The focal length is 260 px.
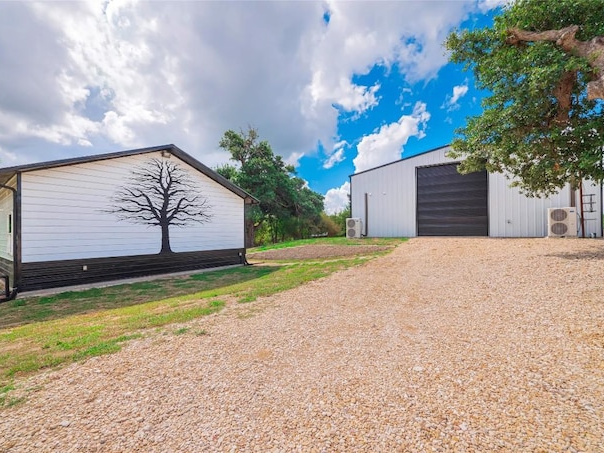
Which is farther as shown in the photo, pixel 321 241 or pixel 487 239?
pixel 321 241

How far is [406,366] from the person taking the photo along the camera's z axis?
2.40 metres

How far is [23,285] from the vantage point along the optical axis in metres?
6.33

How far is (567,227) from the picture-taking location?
1066 cm

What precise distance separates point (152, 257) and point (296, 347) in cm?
760

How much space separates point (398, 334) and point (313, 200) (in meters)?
20.0

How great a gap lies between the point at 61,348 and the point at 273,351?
259cm

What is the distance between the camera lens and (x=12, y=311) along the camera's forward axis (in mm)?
5088

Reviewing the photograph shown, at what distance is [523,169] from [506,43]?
3445 mm

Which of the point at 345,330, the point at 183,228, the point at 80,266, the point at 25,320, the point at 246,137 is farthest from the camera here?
the point at 246,137

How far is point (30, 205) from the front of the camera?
6456 millimetres

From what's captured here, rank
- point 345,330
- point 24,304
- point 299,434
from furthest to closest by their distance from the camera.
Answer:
point 24,304 > point 345,330 > point 299,434

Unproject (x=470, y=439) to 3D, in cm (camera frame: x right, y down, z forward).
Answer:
(99, 125, 155)

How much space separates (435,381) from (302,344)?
1.38m

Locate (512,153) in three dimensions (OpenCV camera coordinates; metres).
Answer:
(5.56, -1.93, 7.00)

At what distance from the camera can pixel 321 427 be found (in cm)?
171

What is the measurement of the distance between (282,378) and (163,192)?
8563mm

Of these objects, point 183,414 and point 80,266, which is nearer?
point 183,414

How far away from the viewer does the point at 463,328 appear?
317 cm

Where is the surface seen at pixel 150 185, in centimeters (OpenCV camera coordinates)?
(-508, -137, 876)

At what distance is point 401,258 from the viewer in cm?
851

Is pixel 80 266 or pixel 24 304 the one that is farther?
pixel 80 266

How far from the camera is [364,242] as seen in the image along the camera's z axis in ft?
44.9
